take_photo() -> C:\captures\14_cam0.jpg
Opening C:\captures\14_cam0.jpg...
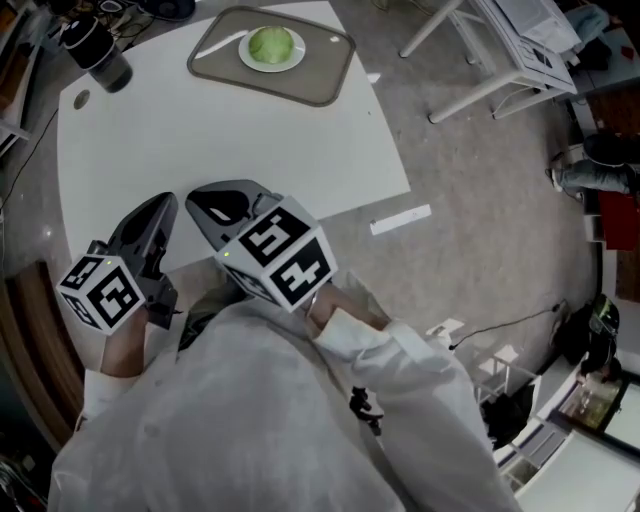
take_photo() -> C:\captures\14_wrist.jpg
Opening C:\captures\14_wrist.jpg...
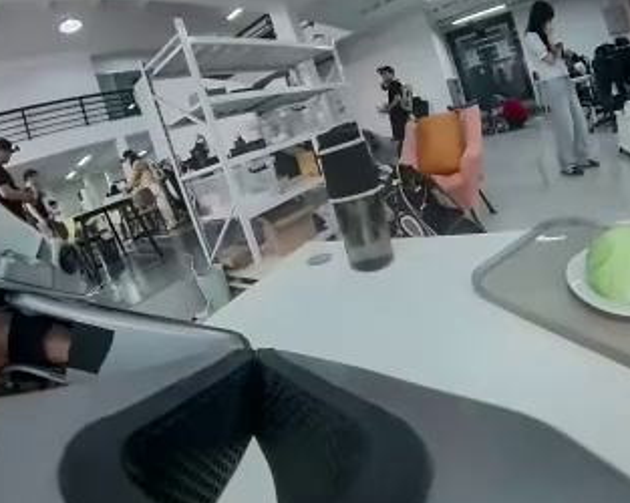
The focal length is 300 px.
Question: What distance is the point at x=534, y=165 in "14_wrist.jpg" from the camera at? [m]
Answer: 3.08 meters

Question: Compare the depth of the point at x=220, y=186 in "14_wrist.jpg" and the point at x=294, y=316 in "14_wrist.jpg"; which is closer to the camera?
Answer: the point at x=294, y=316 in "14_wrist.jpg"

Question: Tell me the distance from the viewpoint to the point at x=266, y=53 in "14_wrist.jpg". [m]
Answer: 2.35 meters

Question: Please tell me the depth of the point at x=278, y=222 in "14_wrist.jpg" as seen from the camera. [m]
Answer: 2.28 meters

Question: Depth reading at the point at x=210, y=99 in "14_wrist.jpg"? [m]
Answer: 1.67 meters

